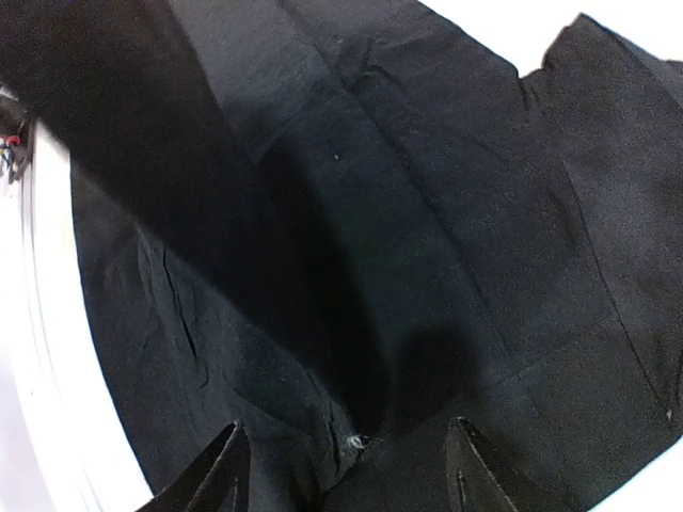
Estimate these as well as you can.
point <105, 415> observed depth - 9.7 in
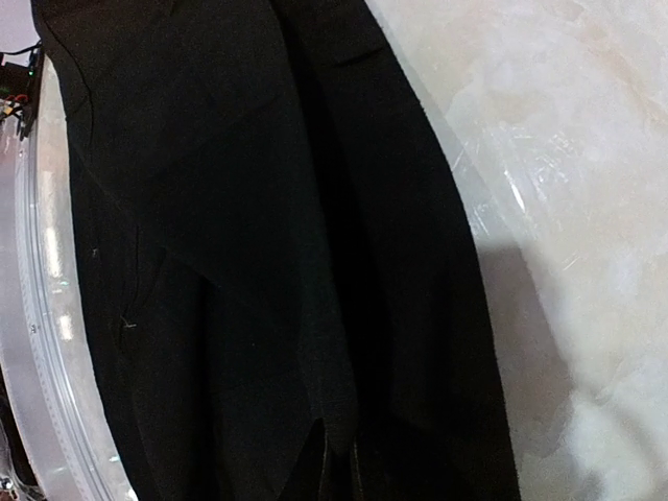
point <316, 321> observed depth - 4.7 in
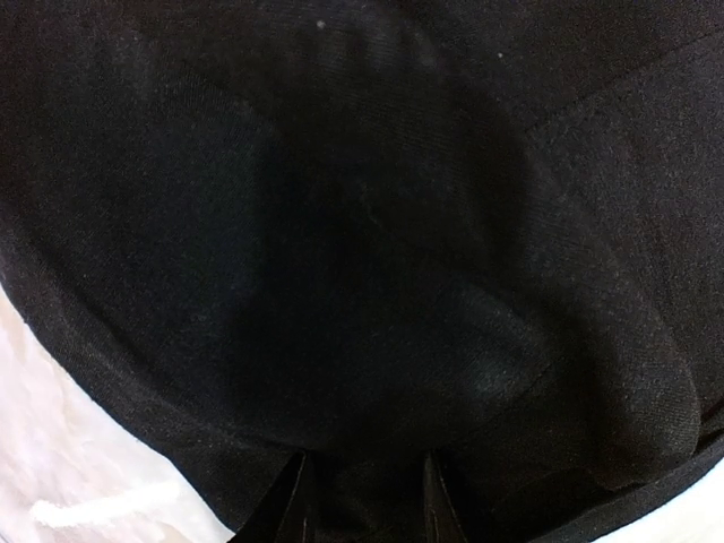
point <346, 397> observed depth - 3.5 in
